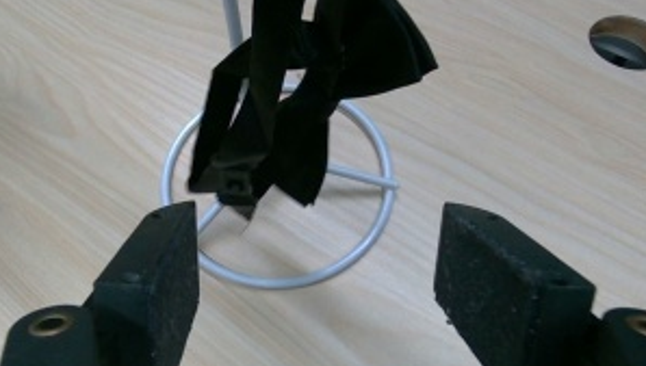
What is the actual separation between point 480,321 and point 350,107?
8.89 inches

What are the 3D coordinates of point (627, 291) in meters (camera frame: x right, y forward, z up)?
(0.154, 0.252, -0.056)

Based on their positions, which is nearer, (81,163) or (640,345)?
(640,345)

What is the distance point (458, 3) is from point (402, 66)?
23.4cm

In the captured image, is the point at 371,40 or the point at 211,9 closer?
the point at 371,40

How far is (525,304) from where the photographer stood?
7.4cm

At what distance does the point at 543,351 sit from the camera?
74mm

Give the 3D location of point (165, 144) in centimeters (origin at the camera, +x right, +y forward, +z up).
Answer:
(-9.9, 28.9, 2.4)

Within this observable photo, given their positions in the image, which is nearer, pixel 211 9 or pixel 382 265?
pixel 382 265

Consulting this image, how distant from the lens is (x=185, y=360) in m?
0.226

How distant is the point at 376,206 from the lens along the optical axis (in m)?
0.271

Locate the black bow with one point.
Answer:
(295, 89)

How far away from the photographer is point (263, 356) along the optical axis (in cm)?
22.9

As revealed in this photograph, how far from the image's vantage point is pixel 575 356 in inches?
2.91

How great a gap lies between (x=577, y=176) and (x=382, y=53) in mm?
188

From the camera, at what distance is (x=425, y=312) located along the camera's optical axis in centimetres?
24.3

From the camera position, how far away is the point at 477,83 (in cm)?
31.7

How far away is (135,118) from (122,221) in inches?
2.94
